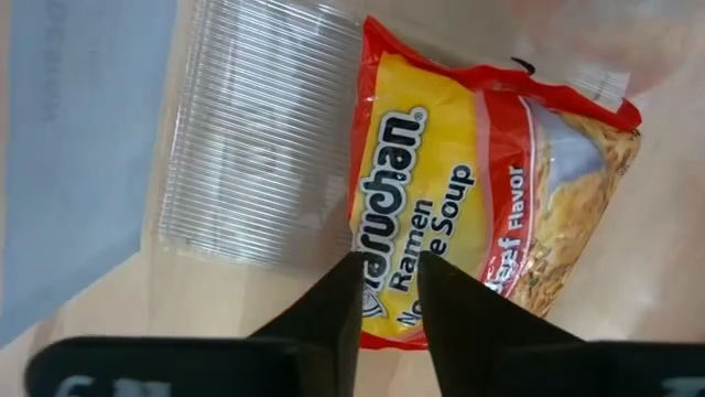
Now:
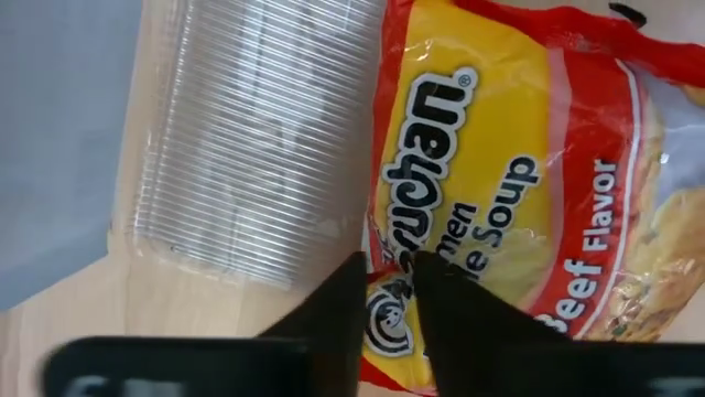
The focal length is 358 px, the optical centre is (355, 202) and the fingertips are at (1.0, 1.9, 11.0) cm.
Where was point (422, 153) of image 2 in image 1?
[391, 167]
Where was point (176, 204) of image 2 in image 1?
[192, 207]
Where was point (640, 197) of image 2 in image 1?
[539, 190]
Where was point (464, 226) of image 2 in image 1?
[425, 218]
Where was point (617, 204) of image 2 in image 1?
[526, 195]
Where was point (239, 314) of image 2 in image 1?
[243, 293]
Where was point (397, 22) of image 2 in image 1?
[368, 77]
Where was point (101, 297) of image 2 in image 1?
[132, 285]
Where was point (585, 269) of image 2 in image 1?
[510, 243]
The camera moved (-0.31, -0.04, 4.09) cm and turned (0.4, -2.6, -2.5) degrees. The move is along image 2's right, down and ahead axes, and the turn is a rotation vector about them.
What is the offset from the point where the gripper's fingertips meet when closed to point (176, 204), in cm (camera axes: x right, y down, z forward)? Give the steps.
Same point in image 1: (192, 207)
Lens distortion: small
Without the rotation = (192, 207) rotated by (-0.4, 2.6, 2.5) degrees = (211, 203)
Disparity in x = 211 - 176 = 35 px
Pixels from centre = 211 - 355 = -144 px
Depth = (focal length * move right - pixels from centre * move ahead) / disparity = (358 * (-0.31) - (-144) * 4.09) / 35 = (-110.98 - (-588.96)) / 35 = 477.98 / 35 = 13.7 cm
Right of the camera = (x - centre x) * depth / focal length = (176 - 355) * 13.7 / 358 = -6.8 cm
Down from the camera = (y - centre y) * depth / focal length = (204 - 202) * 13.7 / 358 = 0.1 cm
From the fingertips = (right, down, depth) - fingertips = (-6.8, 0.1, 13.7) - (1.0, 1.9, 11.0) = (-7.8, -1.8, 2.7) cm
Is that point where the fingertips would close? no
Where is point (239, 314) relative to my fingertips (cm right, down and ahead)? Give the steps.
Same point in image 1: (243, 293)
Lens distortion: small
Without the rotation = (243, 293) rotated by (-0.4, 2.6, 2.5) degrees = (257, 290)
Disparity in y = 290 - 314 = -24 px
Pixels from centre = 290 - 202 = 88 px
Depth = (focal length * move down - pixels from centre * move ahead) / disparity = (358 * (-0.04) - 88 * 4.09) / (-24) = (-14.32 - 359.92) / (-24) = -374.24 / (-24) = 15.6 cm
Right of the camera = (x - centre x) * depth / focal length = (239 - 355) * 15.6 / 358 = -5.1 cm
Down from the camera = (y - centre y) * depth / focal length = (314 - 202) * 15.6 / 358 = 4.9 cm
From the fingertips = (right, down, depth) - fingertips = (-5.1, 4.9, 15.6) - (1.0, 1.9, 11.0) = (-6.1, 3.0, 4.6) cm
Is that point where the fingertips would close? no
